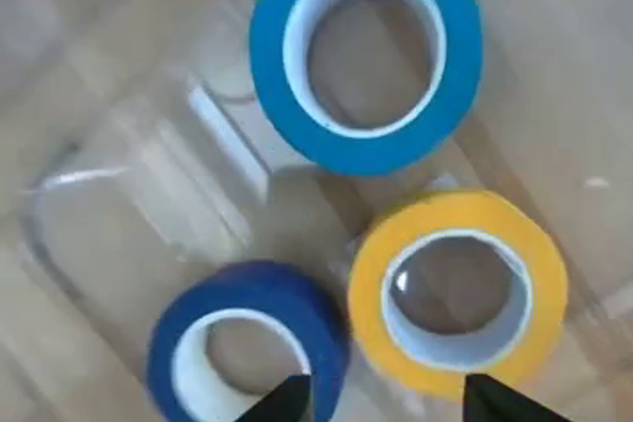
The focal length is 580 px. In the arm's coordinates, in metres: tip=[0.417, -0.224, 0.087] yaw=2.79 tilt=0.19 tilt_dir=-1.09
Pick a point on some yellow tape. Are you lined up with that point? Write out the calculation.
Yellow tape: at (424, 358)
Going straight down, the gripper lands at: (409, 292)
Gap right in the picture: about 0.005 m
Gap up in the picture: about -0.014 m
Picture right, in the arm's axes = (cos(yaw), sin(yaw)) = (cos(2.79), sin(2.79)) = (-0.939, 0.344)
Picture up, in the arm's axes = (-sin(yaw), cos(yaw)) = (-0.344, -0.939)
Move = gap right * picture right + gap up * picture up = 0.005 * (-0.939, 0.344) + (-0.014) * (-0.344, -0.939) = (0.000, 0.015) m
New position = tip + move = (0.417, -0.224) + (0.000, 0.015) = (0.417, -0.209) m
Length of the move = sqrt(0.000^2 + 0.015^2) = 0.015 m
Lined up (within 0.02 m)? 0.015 < 0.02, so yes
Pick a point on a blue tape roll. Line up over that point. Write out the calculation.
Blue tape roll: at (356, 152)
Going straight down, the gripper lands at: (409, 292)
Gap right in the picture: about -0.016 m
Gap up in the picture: about 0.045 m
Picture right, in the arm's axes = (cos(yaw), sin(yaw)) = (cos(2.79), sin(2.79)) = (-0.939, 0.344)
Picture up, in the arm's axes = (-sin(yaw), cos(yaw)) = (-0.344, -0.939)
Move = gap right * picture right + gap up * picture up = -0.016 * (-0.939, 0.344) + 0.045 * (-0.344, -0.939) = (0.000, -0.048) m
New position = tip + move = (0.417, -0.224) + (0.000, -0.048) = (0.417, -0.272) m
Length of the move = sqrt(0.000^2 + (-0.048)^2) = 0.048 m
Lined up before the move (within 0.02 m)? 0.048 >= 0.02, so no
